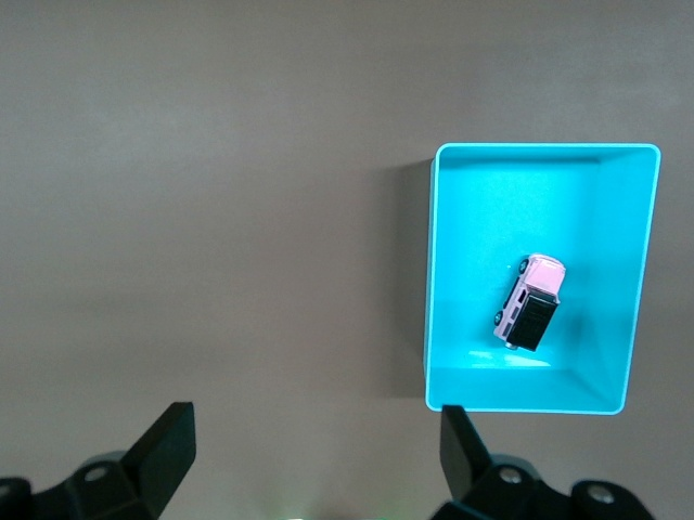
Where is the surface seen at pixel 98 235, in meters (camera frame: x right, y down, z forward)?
(-0.357, -0.037, 0.590)

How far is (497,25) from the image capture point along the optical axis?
51.2 cm

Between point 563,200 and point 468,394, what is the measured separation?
28.2cm

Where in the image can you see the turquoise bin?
(433, 282)

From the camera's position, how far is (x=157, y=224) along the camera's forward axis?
1.912 feet

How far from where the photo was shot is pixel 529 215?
0.554 m

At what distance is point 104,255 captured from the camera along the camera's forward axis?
595 millimetres

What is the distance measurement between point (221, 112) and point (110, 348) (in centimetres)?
38.7

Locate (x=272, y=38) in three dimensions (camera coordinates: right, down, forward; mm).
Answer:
(-97, -282, 526)

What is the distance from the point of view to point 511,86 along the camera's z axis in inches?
20.69

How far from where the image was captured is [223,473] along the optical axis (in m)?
0.664

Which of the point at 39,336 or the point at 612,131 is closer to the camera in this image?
the point at 612,131

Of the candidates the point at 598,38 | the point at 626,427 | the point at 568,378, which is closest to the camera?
the point at 598,38

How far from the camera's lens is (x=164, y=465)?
4.91 inches

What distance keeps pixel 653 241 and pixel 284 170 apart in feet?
1.648

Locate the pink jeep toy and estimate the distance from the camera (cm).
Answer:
(530, 302), 52.7 cm

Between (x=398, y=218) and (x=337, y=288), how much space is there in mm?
129

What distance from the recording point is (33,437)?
664 millimetres

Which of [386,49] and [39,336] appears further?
[39,336]
